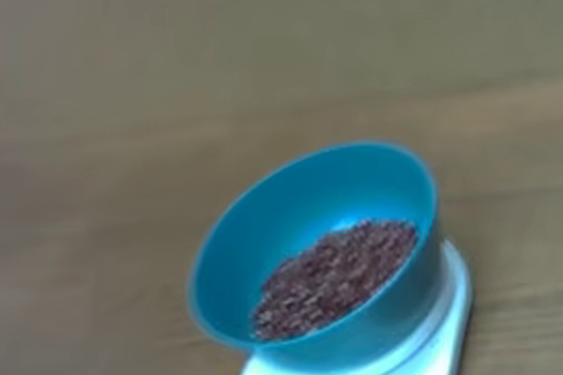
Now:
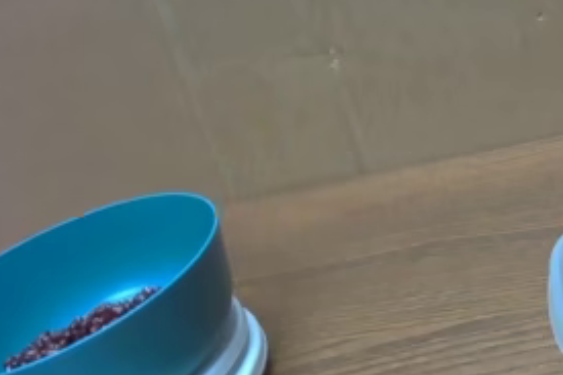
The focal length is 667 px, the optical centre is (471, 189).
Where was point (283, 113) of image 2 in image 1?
[458, 19]
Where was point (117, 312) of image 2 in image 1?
[344, 252]
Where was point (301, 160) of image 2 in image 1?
[474, 64]
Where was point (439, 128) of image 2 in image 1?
out of view
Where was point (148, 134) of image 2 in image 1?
[329, 35]
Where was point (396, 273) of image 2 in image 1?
out of view
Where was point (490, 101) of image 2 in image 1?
out of view
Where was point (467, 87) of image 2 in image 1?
out of view
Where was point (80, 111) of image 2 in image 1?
[267, 13]
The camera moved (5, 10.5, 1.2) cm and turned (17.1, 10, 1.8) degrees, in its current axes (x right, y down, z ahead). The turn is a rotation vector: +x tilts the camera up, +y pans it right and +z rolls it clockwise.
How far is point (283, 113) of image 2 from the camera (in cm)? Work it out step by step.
Match in image 1: (458, 19)
Lens distortion: small
Corrected for the turn = (458, 19) rotated by (-17.1, -10, -1.8) degrees = (339, 223)
Parallax in y = 223 - 113 = 110 px
Pixels from centre = 223 - 189 = 34 px
Depth = (focal length · move down - pixels from centre · move ahead) / parallax = (667 · 10.5 - 34 · 1.2) / 110 = (7003.5 - 40.8) / 110 = 6962.7 / 110 = 63.3 cm
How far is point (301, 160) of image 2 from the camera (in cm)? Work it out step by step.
Match in image 1: (474, 64)
Lens distortion: small
Corrected for the turn = (474, 64) rotated by (-17.1, -10, -1.8) degrees = (355, 267)
Parallax in y = 267 - 160 = 107 px
Pixels from centre = 267 - 189 = 78 px
Depth = (focal length · move down - pixels from centre · move ahead) / parallax = (667 · 10.5 - 78 · 1.2) / 107 = (7003.5 - 93.6) / 107 = 6909.9 / 107 = 64.6 cm
